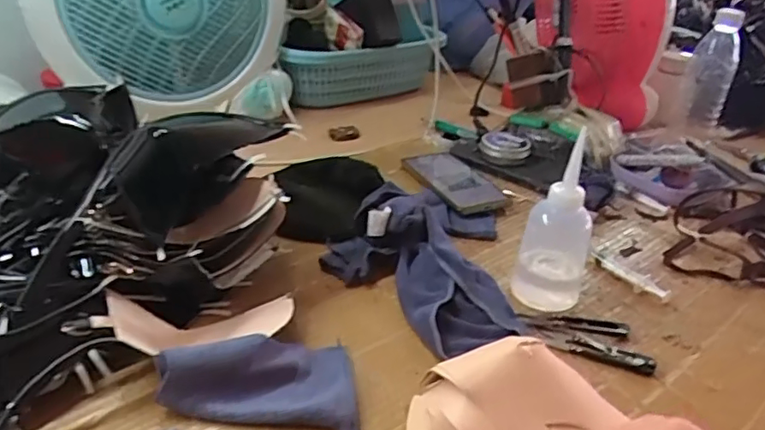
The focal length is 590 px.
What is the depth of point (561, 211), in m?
0.515
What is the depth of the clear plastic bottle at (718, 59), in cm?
88.0
